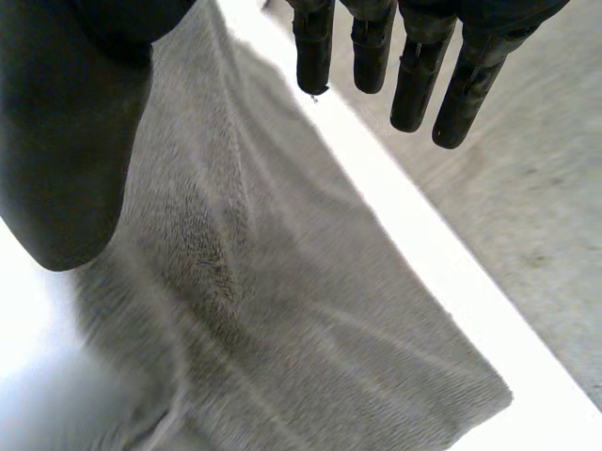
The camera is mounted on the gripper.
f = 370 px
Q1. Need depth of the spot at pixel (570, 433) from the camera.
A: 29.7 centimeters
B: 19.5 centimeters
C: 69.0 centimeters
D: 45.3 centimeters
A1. D

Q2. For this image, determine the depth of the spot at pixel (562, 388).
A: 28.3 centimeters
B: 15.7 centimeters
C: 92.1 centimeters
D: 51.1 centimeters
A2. D

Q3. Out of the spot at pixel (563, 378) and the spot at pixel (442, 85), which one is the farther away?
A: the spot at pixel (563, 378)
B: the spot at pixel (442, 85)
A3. B

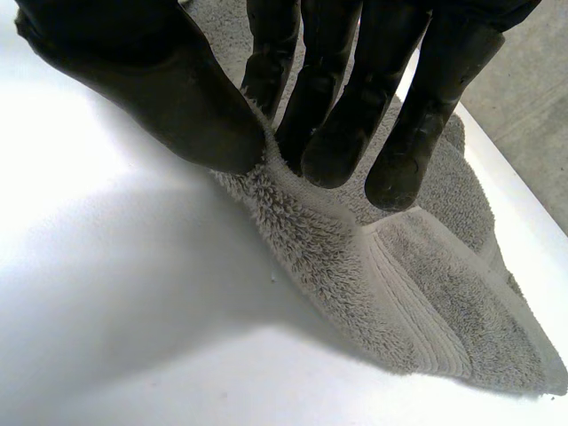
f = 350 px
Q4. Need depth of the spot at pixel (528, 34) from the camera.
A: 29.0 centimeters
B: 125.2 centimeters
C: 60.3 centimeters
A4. C

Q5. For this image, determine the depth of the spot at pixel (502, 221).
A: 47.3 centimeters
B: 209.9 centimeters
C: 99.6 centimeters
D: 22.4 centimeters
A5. A

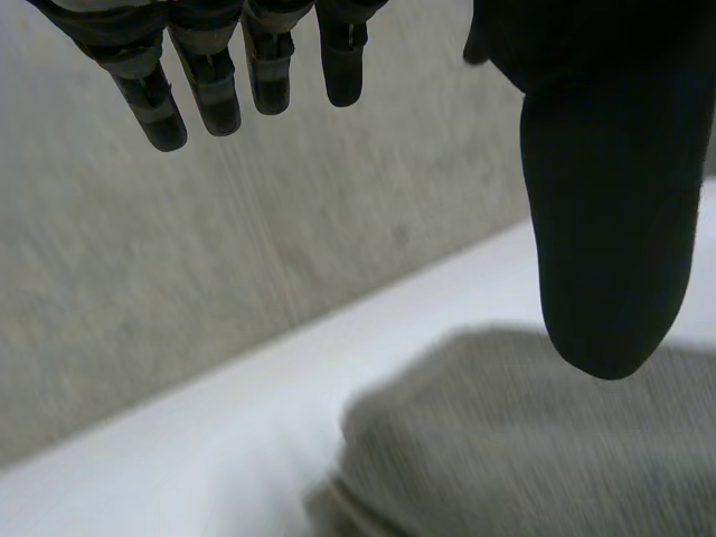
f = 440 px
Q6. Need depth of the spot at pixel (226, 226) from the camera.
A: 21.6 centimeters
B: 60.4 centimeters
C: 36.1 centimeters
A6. B

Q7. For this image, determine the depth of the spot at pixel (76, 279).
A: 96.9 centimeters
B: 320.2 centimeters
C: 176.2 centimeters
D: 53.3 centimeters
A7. D

